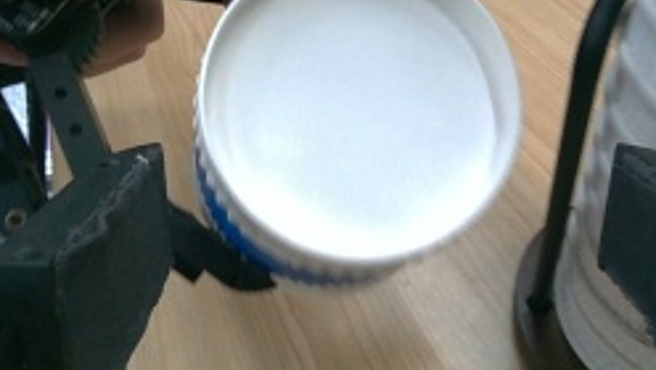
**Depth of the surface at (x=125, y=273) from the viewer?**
7.7 cm

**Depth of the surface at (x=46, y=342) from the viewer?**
6.3 cm

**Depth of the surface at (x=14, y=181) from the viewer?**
13.8 cm

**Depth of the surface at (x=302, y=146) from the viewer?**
10.8 cm

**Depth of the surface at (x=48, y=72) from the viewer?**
14.4 cm

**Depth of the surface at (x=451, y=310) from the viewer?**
22.0 cm

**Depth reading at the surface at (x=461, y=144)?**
11.0 cm

